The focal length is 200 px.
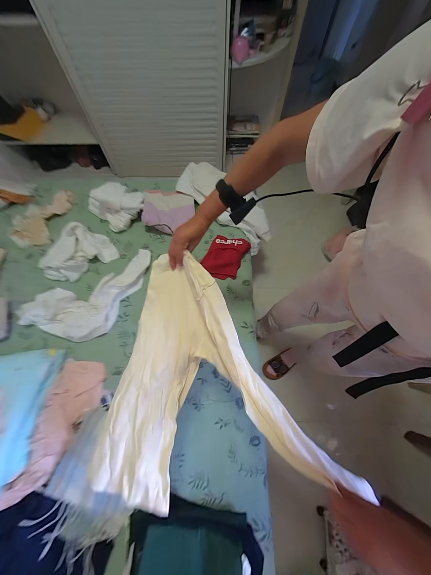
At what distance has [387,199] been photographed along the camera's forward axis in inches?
8.83

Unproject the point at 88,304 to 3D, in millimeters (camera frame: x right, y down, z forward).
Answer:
(-530, 71, 833)

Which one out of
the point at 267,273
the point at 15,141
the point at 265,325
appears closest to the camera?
the point at 265,325

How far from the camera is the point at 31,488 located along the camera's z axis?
23.40 inches

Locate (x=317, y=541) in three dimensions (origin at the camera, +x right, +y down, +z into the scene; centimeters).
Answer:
(49.4, 123.1, 97.1)

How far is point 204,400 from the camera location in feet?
2.38

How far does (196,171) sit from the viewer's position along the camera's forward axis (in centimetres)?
113.3

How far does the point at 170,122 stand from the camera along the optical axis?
4.787 feet

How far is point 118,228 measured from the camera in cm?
104.2

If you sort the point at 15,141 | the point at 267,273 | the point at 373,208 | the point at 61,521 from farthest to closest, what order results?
1. the point at 15,141
2. the point at 267,273
3. the point at 61,521
4. the point at 373,208

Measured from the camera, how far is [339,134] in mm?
257

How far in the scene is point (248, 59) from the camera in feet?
4.57

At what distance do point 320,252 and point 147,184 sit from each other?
1.28 metres

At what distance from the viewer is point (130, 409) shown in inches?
19.55

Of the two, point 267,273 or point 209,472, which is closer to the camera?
point 209,472

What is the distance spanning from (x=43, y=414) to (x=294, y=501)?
4.483ft

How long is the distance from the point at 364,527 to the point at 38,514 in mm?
821

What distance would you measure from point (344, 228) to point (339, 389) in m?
1.07

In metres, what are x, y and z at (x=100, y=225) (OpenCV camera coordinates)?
(-0.622, -0.335, 1.083)

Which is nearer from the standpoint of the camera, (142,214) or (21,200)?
(142,214)

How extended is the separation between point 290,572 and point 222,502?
74.4 cm

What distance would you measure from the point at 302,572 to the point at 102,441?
1165 mm

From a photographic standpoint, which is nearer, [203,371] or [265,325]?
[203,371]
